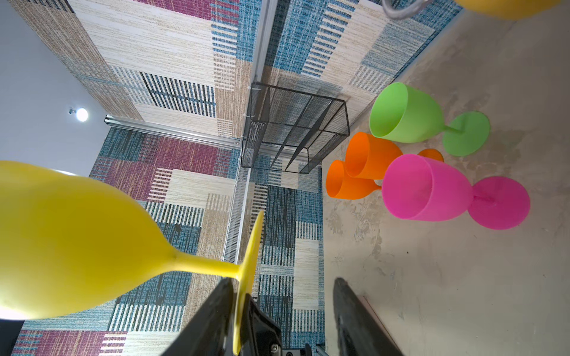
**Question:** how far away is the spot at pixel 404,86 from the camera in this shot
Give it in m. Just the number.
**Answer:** 0.304

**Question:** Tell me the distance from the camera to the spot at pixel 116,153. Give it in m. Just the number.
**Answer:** 0.801

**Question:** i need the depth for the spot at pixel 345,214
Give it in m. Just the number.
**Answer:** 0.708

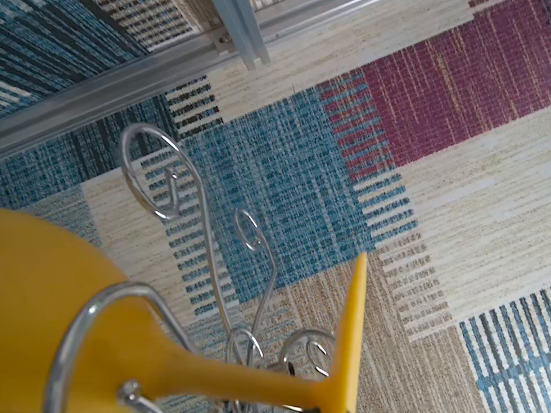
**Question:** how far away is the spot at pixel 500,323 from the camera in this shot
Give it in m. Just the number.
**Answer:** 0.445

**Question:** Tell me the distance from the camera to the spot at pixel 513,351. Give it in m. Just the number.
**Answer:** 0.441

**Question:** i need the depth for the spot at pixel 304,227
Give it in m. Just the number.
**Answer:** 0.493

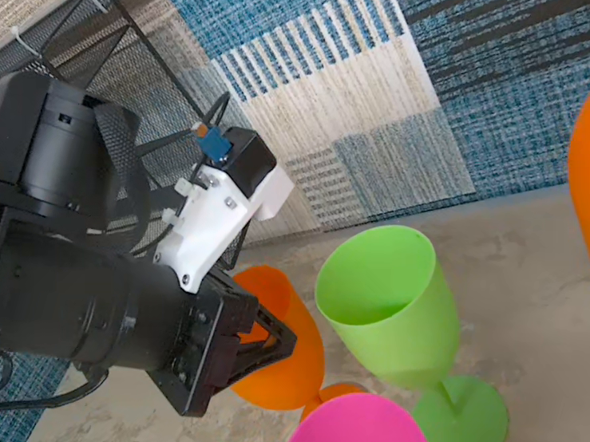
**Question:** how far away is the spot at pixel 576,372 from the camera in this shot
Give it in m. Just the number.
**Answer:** 0.442

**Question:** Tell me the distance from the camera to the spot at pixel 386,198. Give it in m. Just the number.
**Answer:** 0.676

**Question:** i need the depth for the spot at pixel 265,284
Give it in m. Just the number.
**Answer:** 0.410

